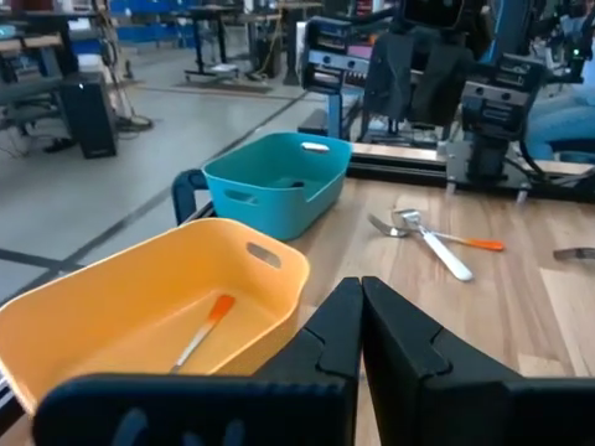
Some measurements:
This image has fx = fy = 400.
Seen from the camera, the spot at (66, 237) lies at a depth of 2.26 m.
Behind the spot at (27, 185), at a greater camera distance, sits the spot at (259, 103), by 1.93 m.
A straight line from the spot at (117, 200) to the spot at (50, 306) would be 2.55 m long.
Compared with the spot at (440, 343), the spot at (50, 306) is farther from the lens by 0.24 m.
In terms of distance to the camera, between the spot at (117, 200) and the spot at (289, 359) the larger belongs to the spot at (117, 200).
